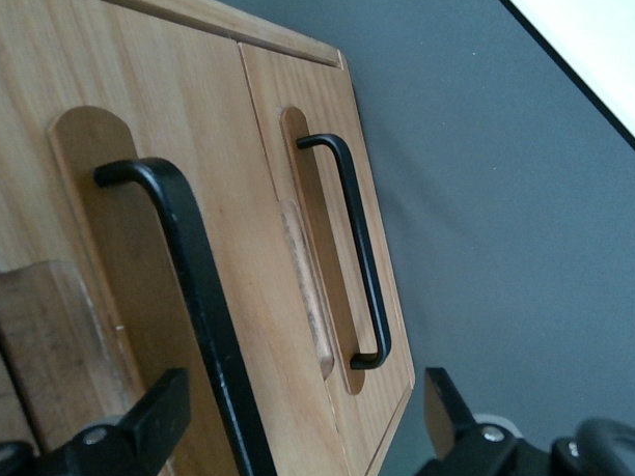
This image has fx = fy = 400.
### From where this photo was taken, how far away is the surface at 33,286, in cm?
around 12.1 cm

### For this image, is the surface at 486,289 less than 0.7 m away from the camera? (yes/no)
yes

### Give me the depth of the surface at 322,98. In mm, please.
around 313 mm

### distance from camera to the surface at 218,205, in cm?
around 19.5 cm

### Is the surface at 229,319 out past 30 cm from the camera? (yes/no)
no

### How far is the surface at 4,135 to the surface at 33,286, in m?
around 0.045 m

